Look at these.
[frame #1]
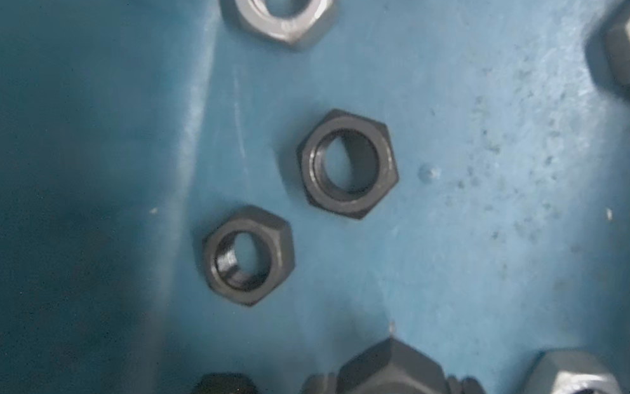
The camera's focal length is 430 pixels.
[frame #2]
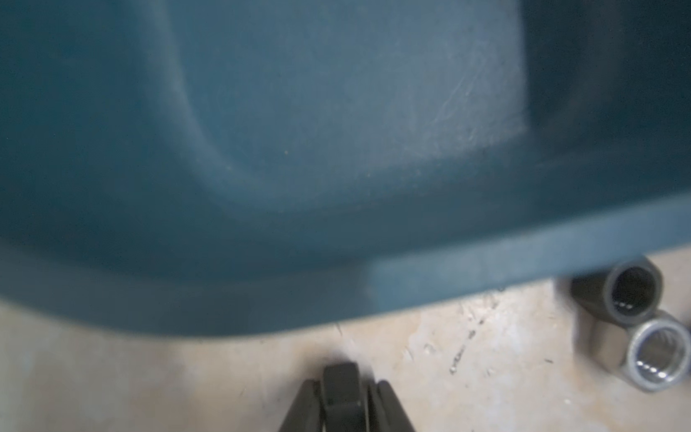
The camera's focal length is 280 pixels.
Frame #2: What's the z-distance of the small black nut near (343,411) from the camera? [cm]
7.7cm
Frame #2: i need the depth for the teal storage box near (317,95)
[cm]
8.6cm
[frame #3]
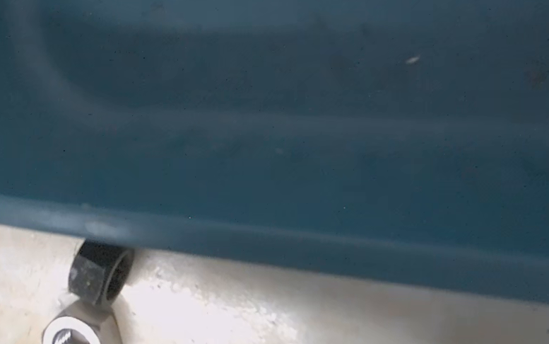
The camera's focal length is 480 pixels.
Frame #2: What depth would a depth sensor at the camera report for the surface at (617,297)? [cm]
9.7cm
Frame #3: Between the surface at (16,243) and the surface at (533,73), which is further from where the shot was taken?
the surface at (16,243)
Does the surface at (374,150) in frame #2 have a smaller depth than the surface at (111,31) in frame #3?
yep
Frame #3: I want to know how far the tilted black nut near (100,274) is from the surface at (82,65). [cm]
5.9cm
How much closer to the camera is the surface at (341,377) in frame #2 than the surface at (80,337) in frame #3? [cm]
6.5cm
